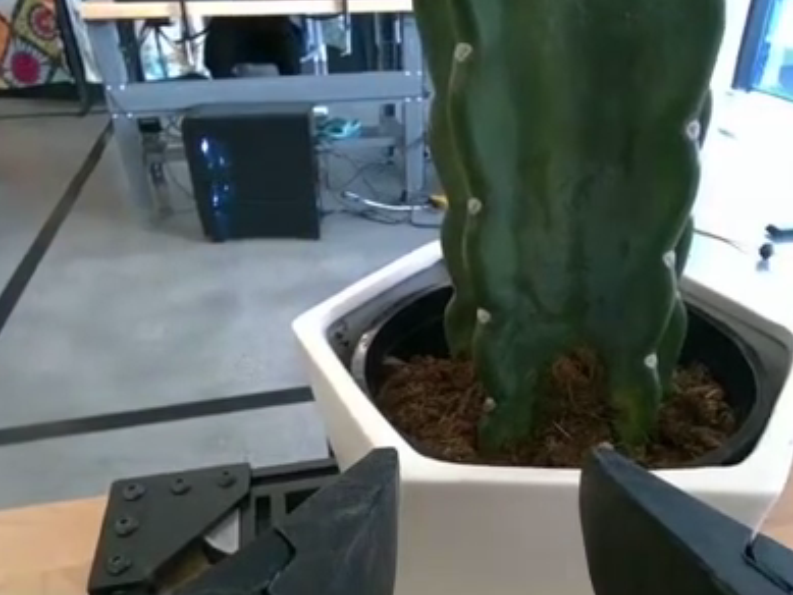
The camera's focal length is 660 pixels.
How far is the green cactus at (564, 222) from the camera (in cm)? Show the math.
Physical size ≈ 5.2 cm
Edges: (445, 222), (690, 222)
Size in the image = 690 − 445 = 245 px
Distance from the camera = focal length × physical size / size in the image = 660 × 5.2 / 245 = 14.0 cm
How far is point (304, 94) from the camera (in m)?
2.572
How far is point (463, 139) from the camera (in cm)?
12.9
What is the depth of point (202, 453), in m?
1.541
